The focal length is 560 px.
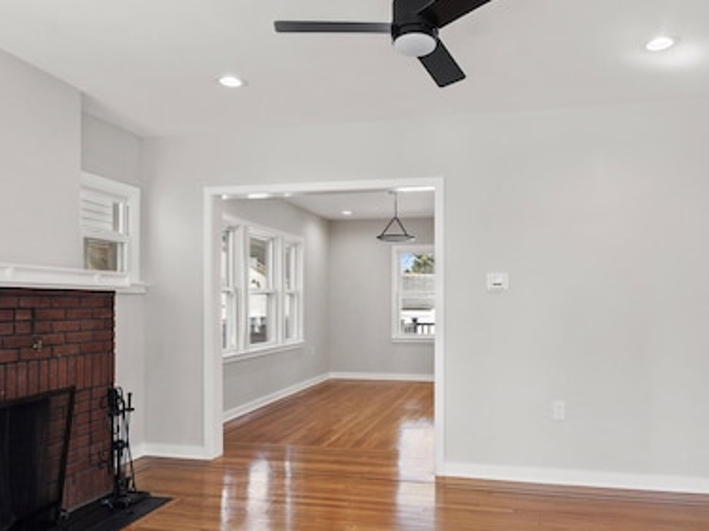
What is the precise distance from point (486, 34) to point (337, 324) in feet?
21.6

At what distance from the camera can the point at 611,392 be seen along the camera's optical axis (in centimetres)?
372

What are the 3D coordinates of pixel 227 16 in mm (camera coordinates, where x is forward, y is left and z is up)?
(2800, 587, 1168)

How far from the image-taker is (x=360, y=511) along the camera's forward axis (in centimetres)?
331

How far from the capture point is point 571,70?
331cm

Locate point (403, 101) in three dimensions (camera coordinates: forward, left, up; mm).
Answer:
(3862, -343, 1096)

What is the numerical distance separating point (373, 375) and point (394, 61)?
629 centimetres

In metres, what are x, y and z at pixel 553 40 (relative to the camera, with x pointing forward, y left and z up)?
(2.95, -1.04, 1.16)

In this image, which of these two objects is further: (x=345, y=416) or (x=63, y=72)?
(x=345, y=416)

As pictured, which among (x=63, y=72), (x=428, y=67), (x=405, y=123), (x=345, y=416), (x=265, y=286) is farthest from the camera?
(x=265, y=286)

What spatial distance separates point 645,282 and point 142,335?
3.87 metres

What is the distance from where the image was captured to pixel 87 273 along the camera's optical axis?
3463 millimetres

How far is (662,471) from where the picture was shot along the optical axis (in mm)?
3588

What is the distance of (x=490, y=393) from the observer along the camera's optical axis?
3.95 m

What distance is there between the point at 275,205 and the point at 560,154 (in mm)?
4123

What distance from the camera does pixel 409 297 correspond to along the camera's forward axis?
8.91 meters

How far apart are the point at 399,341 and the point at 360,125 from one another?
498 cm

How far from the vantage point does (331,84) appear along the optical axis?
141 inches

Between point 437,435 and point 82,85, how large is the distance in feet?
10.9

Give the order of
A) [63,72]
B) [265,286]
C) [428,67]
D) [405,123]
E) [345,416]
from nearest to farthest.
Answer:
[428,67] < [63,72] < [405,123] < [345,416] < [265,286]

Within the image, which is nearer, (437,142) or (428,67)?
(428,67)

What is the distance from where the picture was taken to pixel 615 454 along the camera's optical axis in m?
3.68

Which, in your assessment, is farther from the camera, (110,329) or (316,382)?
(316,382)
